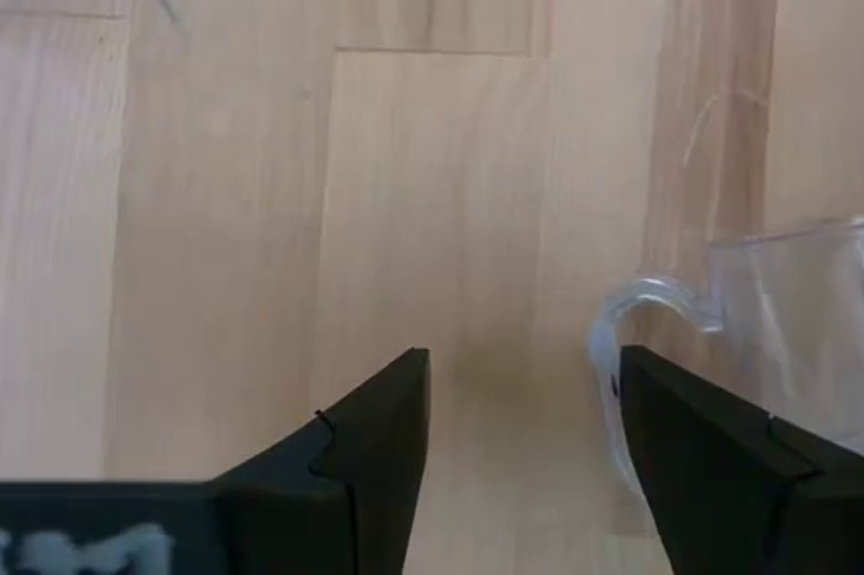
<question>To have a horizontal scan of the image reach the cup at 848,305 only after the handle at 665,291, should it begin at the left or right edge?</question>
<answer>left</answer>
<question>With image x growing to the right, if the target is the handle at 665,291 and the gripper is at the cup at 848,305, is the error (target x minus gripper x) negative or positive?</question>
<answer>negative</answer>
